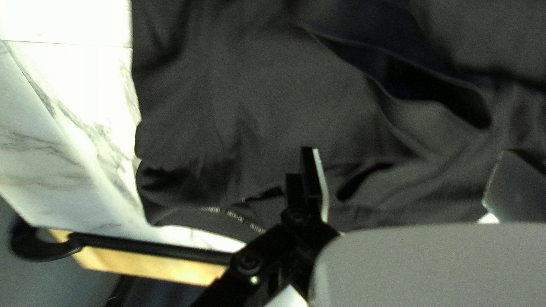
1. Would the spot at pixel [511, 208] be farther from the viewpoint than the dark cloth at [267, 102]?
Nope
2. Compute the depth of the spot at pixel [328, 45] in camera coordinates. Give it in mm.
About 198 mm
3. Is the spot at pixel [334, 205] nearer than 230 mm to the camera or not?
Nope
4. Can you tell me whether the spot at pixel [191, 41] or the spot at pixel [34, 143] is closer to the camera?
The spot at pixel [191, 41]
